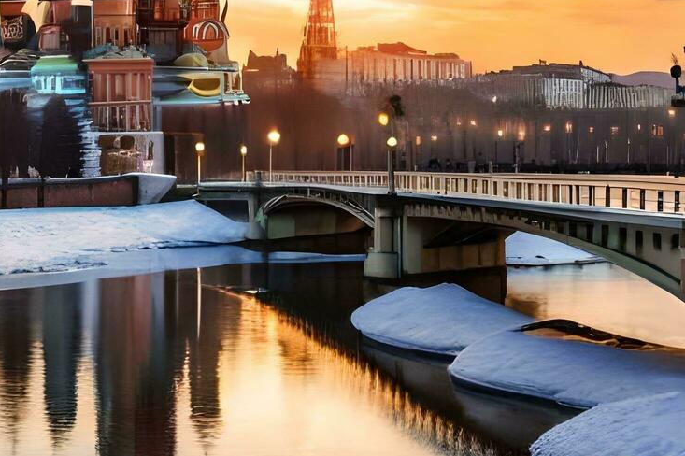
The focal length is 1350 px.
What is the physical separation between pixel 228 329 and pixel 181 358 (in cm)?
689

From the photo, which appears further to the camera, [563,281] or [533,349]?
[563,281]

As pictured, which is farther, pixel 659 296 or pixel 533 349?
pixel 659 296

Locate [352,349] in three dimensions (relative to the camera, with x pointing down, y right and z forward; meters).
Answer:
(3.97, 0.32, 44.23)

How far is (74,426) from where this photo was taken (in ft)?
105

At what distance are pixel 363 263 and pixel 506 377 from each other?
3837cm

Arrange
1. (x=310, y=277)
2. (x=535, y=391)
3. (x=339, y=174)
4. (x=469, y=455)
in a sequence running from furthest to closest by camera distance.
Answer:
(x=339, y=174)
(x=310, y=277)
(x=535, y=391)
(x=469, y=455)

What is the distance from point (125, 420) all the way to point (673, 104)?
17.6 m

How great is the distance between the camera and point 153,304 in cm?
5584

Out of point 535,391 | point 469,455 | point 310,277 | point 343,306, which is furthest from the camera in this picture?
point 310,277

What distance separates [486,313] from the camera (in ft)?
144

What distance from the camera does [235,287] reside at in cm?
6344

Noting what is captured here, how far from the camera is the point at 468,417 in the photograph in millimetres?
32763

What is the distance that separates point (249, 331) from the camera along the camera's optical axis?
48560 millimetres

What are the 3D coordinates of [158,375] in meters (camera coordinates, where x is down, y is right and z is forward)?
(4.28, -5.35, 39.22)

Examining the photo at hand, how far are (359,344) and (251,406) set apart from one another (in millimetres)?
10940

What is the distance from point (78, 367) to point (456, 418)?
12796 mm

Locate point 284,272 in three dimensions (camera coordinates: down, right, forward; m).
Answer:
(2.30, -3.02, 70.18)

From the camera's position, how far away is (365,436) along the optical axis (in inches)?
1227

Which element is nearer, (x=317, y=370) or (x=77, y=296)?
(x=317, y=370)

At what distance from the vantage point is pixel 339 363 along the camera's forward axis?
136 feet

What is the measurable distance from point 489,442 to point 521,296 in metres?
27.1

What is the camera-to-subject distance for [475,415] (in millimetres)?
32926
